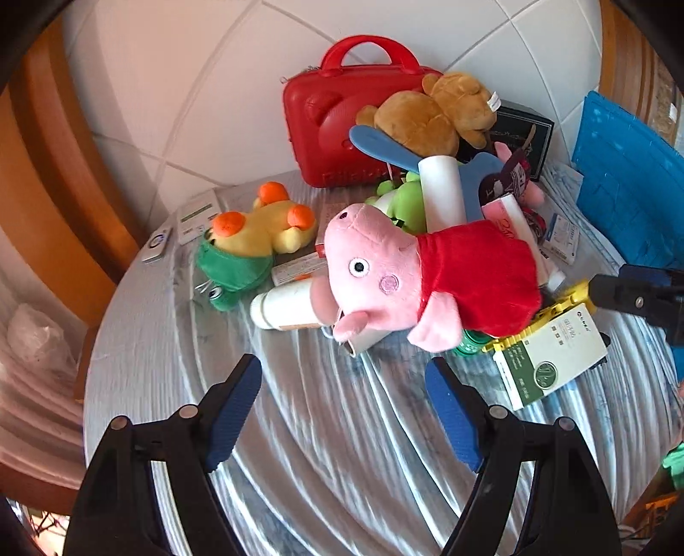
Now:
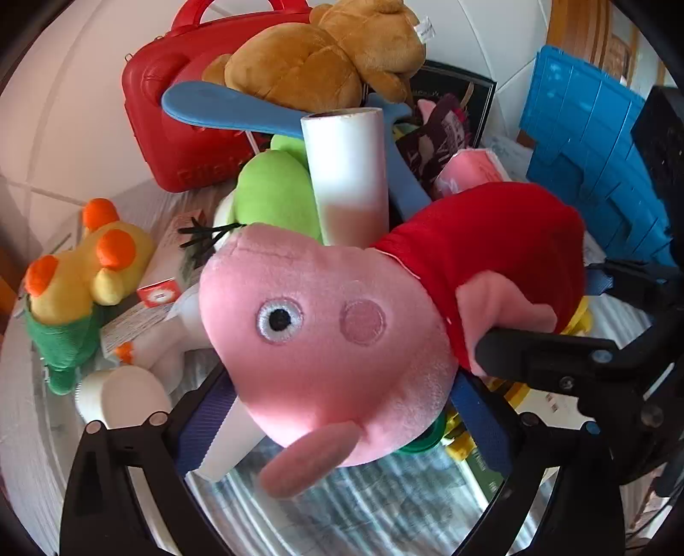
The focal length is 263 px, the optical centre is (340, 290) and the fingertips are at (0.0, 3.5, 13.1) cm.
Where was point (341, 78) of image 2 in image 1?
[446, 135]
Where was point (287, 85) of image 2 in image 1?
[416, 138]
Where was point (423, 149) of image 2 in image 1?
[496, 188]
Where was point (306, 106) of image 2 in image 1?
[427, 152]
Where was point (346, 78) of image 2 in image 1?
[449, 135]
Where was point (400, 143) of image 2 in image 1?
[482, 183]
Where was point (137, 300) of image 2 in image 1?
[308, 252]
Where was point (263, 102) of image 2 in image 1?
[402, 147]
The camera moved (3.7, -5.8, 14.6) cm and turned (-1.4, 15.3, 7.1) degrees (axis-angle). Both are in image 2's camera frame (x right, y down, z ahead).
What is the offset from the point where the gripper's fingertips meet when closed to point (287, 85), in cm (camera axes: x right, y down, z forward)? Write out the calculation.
Match in image 1: (416, 138)
Lens distortion: too large to triangulate
Estimated depth ≈ 14.6 cm
Right of the camera ≈ -3.9 cm
Down from the camera ≈ -14.9 cm
Offset = (right, down, depth) - fingertips = (-3.9, -14.9, 14.6) - (0.0, 3.5, 13.1) = (-3.9, -18.4, 1.5) cm
Between the fingers? no
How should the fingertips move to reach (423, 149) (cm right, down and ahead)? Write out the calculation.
Match in image 1: (496, 188)
Lens distortion: too large to triangulate
Estimated depth ≈ 19.3 cm
Right of the camera ≈ 7.0 cm
Down from the camera ≈ -12.0 cm
Offset = (right, down, depth) - fingertips = (7.0, -12.0, 19.3) - (0.0, 3.5, 13.1) = (7.0, -15.5, 6.2) cm
Between the fingers? no
